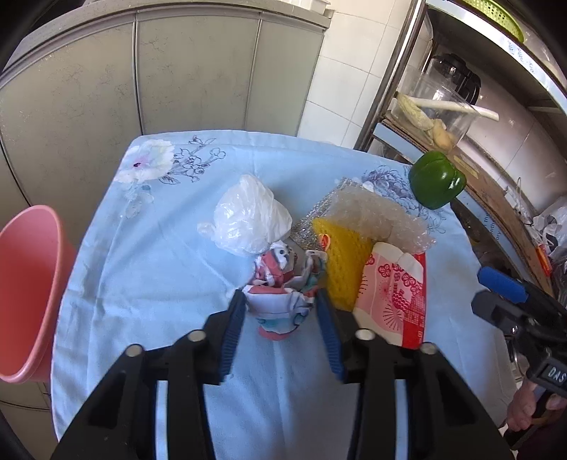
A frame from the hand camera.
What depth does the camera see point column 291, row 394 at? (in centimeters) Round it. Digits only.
12
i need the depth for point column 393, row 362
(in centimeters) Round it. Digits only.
6
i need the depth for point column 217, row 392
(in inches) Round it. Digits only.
4
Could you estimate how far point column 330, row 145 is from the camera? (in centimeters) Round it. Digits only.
30
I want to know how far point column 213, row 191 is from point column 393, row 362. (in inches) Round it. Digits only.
8
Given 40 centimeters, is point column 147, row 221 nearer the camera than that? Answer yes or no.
Yes
